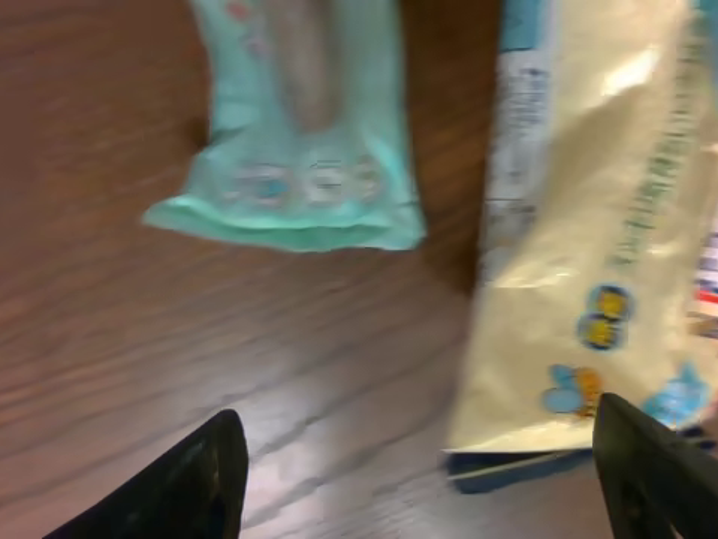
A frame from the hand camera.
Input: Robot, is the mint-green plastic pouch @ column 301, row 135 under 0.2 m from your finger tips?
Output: yep
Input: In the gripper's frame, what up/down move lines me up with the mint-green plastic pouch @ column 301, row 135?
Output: up 0.049 m
